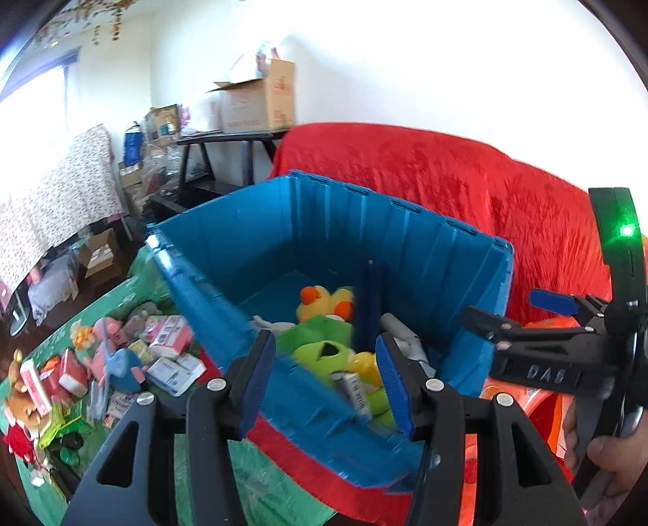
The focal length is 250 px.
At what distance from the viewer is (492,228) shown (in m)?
0.448

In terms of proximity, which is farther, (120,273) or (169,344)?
(120,273)

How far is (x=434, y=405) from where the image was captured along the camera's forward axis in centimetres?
6.9

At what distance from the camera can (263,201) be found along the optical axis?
52.1 cm

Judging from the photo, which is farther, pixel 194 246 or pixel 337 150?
pixel 337 150

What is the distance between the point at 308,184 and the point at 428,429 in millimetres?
570

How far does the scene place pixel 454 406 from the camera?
0.210 ft

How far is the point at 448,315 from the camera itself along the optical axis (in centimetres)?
44.7

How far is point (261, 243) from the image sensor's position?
55.7 centimetres

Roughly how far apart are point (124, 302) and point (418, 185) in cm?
87.6

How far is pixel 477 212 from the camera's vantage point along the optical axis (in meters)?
0.463

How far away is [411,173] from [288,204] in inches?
12.44

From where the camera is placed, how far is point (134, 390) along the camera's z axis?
397mm

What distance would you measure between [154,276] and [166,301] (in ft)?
0.314

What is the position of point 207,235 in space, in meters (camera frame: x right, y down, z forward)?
(-0.225, -0.072, 0.447)

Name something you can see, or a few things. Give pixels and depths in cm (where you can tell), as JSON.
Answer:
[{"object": "green frog", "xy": [319, 352]}, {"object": "yellow duck", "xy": [324, 302]}, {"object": "green mat", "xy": [263, 497]}, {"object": "blue plastic bin", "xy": [445, 263], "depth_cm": 42.6}, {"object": "dark divider", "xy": [366, 304]}]

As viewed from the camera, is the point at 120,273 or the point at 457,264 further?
the point at 120,273

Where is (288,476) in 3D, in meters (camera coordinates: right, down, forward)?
(-0.057, 0.351, 0.315)
